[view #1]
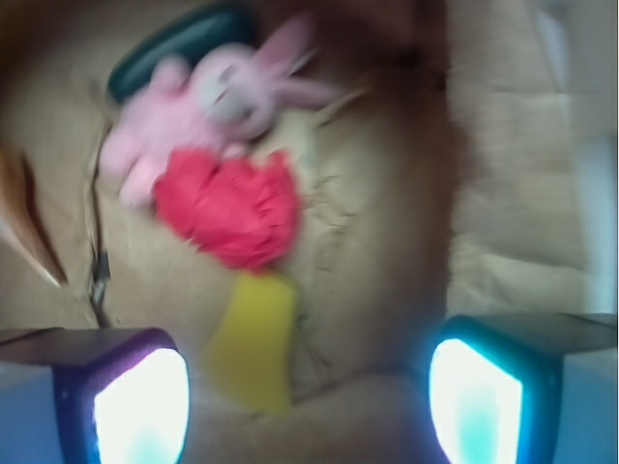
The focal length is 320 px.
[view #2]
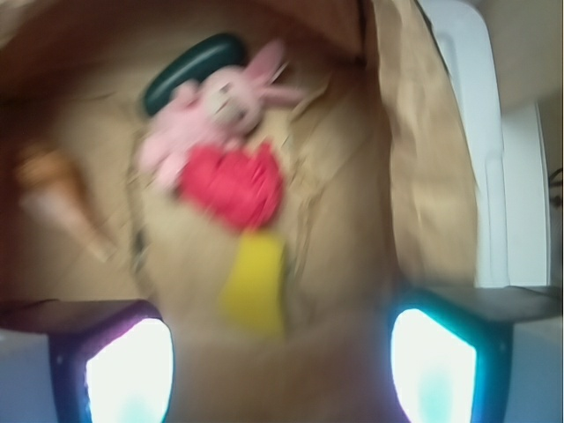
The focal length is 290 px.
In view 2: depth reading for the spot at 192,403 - 8 inches
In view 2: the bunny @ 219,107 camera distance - 6 inches
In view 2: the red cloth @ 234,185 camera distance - 6 inches
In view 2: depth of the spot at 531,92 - 6 inches
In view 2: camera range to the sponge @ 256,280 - 6 inches
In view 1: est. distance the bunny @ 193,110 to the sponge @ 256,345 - 4 inches
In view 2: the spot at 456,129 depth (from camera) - 3 inches
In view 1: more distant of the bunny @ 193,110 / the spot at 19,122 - The spot at 19,122
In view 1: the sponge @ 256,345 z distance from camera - 5 inches
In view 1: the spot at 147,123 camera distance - 5 inches
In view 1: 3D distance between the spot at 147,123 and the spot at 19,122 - 3 inches
